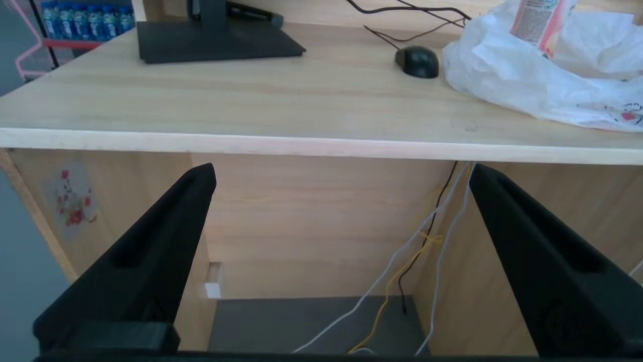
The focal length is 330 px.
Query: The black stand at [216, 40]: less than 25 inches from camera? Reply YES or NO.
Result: YES
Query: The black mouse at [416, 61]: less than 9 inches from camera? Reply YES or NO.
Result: NO
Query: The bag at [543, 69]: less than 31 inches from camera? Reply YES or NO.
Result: YES
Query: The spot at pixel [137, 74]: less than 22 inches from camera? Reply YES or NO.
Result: YES
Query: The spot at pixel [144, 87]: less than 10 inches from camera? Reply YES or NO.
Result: NO
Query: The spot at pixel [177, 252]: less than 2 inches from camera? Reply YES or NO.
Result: NO
